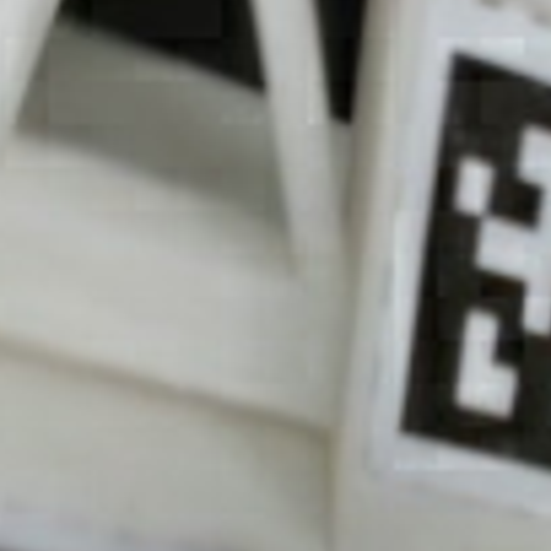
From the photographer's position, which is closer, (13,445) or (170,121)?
(13,445)

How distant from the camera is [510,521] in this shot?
0.08 m

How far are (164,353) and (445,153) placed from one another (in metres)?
0.03

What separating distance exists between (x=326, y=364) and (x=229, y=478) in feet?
0.03

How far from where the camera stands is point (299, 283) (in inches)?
3.05

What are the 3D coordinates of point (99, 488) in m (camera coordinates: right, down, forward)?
(-0.015, 0.010, 0.077)

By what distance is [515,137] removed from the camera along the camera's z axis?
3.01 inches

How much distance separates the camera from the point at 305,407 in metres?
0.08

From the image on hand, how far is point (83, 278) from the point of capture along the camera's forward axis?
3.08 inches

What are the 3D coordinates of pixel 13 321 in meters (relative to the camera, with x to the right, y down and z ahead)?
(-0.023, 0.002, 0.080)

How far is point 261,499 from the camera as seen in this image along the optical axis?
0.07 meters

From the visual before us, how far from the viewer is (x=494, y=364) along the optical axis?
80mm

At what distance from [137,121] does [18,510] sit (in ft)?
0.11

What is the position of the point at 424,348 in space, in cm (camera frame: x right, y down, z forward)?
(1.4, 0.4, 8.1)

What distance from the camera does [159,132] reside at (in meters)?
0.10

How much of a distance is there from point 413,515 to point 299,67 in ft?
0.09

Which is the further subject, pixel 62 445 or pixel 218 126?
pixel 218 126

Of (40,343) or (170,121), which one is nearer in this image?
(40,343)

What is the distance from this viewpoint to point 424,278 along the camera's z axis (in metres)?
0.08

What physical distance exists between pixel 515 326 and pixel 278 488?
0.02 m
